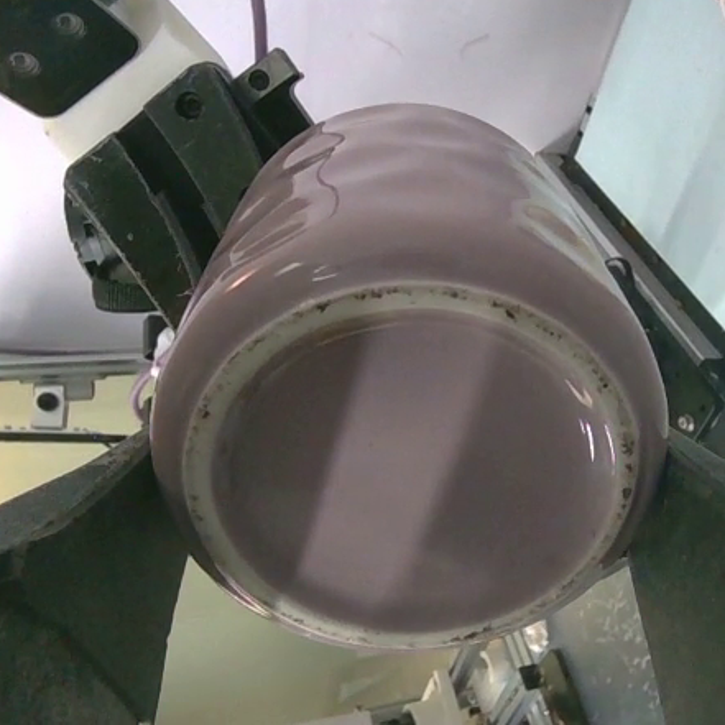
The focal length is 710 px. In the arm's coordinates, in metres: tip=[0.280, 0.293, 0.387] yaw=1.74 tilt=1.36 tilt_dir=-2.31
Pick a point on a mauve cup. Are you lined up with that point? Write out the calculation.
Mauve cup: pixel (410, 403)
Spot straight below the gripper: right of the picture
Gap right in the picture ≈ 0.040 m (as if seen from straight overhead; perspective puts the point's pixel left of the landing spot)
Gap up in the picture ≈ 0.006 m
Picture right, in the arm's axes = (cos(yaw), sin(yaw)) = (cos(1.74), sin(1.74)) = (-0.168, 0.986)
Picture up, in the arm's axes = (-sin(yaw), cos(yaw)) = (-0.986, -0.168)
Move = gap right × picture right + gap up × picture up = 0.040 × (-0.168, 0.986) + 0.006 × (-0.986, -0.168) = (-0.013, 0.038) m
New position = tip + move = (0.280, 0.293) + (-0.013, 0.038) = (0.267, 0.331) m
Distance to move = √((-0.013)² + 0.038²) = 0.040 m
Lined up (within 0.02 m)? 0.040 ≥ 0.02, so no
